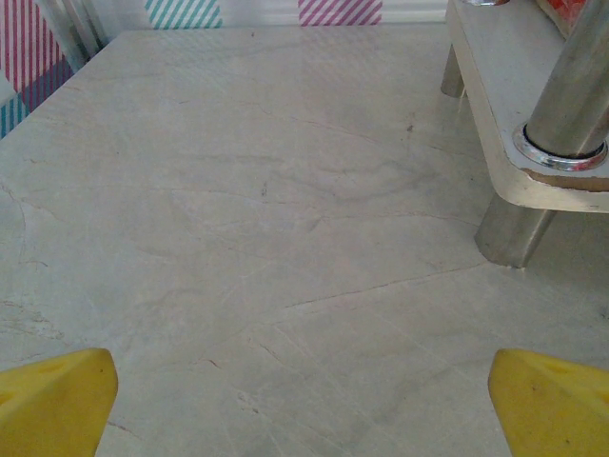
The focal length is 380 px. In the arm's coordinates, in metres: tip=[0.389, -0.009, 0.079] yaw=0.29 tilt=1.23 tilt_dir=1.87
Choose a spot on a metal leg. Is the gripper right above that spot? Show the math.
Metal leg: at (510, 232)
Where the gripper would land: (309, 441)
Error right in the picture ≈ 0.093 m
Error up in the picture ≈ 0.075 m
Picture right, in the arm's axes = (cos(yaw), sin(yaw)) = (cos(0.29), sin(0.29)) = (0.958, 0.286)
Picture up, in the arm's axes = (-sin(yaw), cos(yaw)) = (-0.286, 0.958)
Move = error right × picture right + error up × picture up = 0.093 × (0.958, 0.286) + 0.075 × (-0.286, 0.958) = (0.068, 0.098) m
New position = tip + move = (0.389, -0.009) + (0.068, 0.098) = (0.457, 0.089) m
Length of the move = √(0.068² + 0.098²) = 0.119 m
Lined up (within 0.02 m)? 0.119 ≥ 0.02, so no
